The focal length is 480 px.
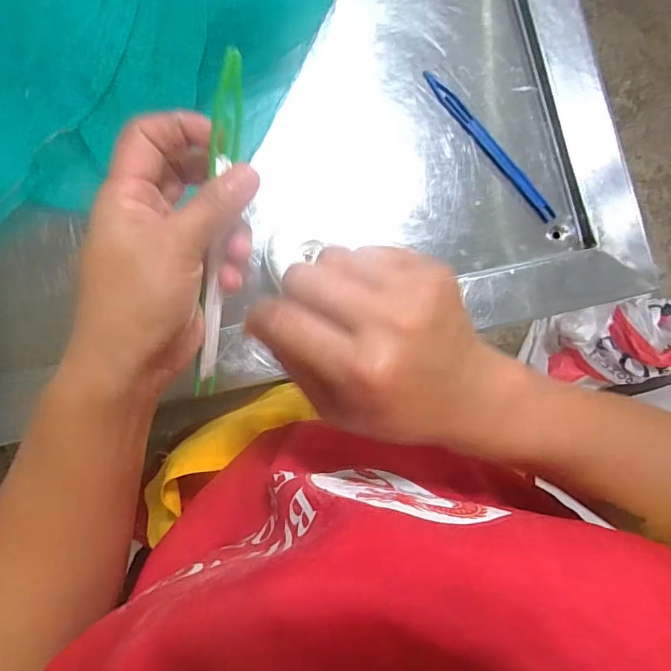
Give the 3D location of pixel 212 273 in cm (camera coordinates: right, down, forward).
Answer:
(-6.5, -3.3, 25.5)

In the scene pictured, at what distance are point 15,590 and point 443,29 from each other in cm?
54.3

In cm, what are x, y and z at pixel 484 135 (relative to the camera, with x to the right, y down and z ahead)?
(14.1, -19.0, 46.0)

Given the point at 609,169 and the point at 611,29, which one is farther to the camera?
the point at 611,29

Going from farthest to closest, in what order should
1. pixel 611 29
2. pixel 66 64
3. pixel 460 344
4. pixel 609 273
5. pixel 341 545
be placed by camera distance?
pixel 611 29
pixel 609 273
pixel 66 64
pixel 460 344
pixel 341 545

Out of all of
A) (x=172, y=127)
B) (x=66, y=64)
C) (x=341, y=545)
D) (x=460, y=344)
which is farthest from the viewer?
(x=66, y=64)

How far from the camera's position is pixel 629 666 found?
14.5cm

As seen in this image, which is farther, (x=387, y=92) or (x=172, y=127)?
(x=387, y=92)

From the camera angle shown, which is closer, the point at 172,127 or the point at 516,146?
the point at 172,127

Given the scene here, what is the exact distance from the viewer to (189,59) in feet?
1.301

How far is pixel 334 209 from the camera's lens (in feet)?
1.482

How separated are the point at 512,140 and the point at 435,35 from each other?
12.6 cm

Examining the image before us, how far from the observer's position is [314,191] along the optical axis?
0.450m

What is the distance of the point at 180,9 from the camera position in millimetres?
389

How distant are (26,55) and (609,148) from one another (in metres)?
0.508

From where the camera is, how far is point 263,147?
1.459 ft

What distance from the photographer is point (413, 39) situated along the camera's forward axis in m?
0.464

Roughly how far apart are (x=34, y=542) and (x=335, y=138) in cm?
39.2

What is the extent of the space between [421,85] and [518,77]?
0.318ft

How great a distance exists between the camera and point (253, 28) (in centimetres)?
40.4

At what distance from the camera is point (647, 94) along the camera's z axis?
1.453 metres

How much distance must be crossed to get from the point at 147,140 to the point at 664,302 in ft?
3.818

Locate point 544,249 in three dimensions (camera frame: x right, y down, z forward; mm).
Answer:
(196, -80, 451)
